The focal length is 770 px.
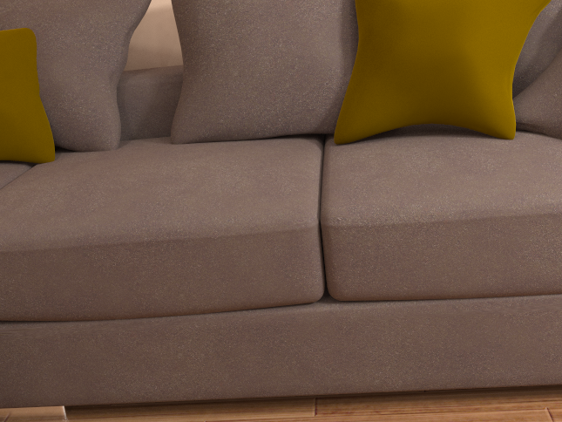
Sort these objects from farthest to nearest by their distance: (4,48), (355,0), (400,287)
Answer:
(4,48), (355,0), (400,287)

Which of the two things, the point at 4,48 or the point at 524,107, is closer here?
the point at 524,107

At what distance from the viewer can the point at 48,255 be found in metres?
1.90

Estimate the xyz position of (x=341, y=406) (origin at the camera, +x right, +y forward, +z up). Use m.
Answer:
(0.16, 2.04, -0.51)

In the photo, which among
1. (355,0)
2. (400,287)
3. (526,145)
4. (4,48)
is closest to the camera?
(400,287)

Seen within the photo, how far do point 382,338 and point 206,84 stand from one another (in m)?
1.07

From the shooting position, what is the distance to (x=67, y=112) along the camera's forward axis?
2.64 m

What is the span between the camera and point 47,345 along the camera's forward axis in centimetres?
200

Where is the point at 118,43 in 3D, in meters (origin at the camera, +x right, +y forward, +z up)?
(-0.58, 2.71, 0.60)

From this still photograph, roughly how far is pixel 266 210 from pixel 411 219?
0.35 m

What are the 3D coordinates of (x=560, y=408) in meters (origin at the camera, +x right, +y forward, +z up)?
(0.68, 1.94, -0.48)

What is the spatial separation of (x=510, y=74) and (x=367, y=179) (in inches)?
20.9

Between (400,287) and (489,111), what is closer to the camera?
(400,287)

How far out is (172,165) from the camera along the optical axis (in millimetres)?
2242

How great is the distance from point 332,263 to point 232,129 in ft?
2.61

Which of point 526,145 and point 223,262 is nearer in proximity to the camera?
point 223,262

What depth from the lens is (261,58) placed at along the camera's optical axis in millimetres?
2444

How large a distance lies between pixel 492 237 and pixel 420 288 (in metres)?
0.21

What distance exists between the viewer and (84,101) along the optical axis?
2.63 meters

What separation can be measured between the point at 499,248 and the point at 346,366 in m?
0.48

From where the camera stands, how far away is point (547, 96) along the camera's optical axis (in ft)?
6.94

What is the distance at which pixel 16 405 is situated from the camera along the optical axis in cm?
208

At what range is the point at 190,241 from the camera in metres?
1.87
